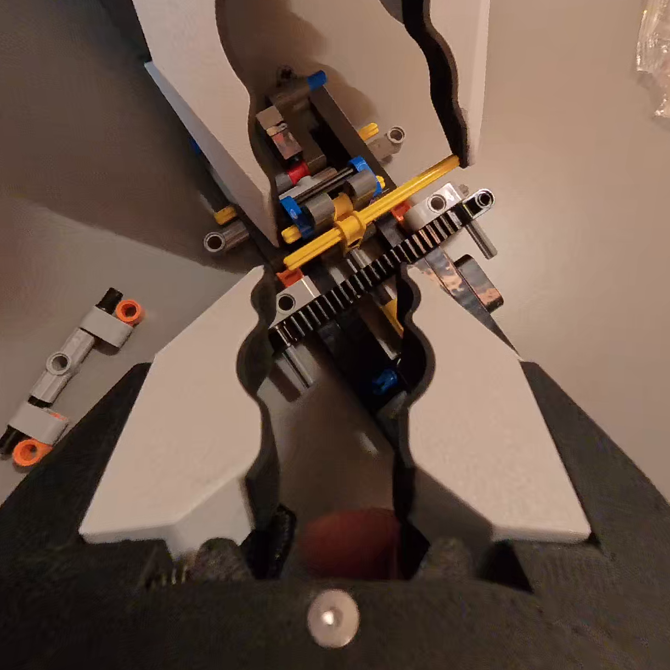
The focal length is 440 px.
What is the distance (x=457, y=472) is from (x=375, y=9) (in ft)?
0.667

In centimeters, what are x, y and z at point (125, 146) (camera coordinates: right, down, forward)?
(-7.8, -7.2, 16.4)

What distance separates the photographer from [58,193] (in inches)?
6.20

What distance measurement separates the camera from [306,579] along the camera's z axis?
0.483 feet

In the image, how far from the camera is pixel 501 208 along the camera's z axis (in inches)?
7.06

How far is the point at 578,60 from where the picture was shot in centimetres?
19.7

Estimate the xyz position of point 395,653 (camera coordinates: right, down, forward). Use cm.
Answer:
(0.7, 3.3, 4.9)

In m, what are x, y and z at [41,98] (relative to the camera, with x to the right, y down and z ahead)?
(-0.109, -0.089, 0.162)

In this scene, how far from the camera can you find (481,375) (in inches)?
3.53

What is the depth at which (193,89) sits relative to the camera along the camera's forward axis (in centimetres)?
11.4

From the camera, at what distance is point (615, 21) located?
0.667 ft

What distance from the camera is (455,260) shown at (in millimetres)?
166

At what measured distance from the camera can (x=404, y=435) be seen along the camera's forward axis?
77mm
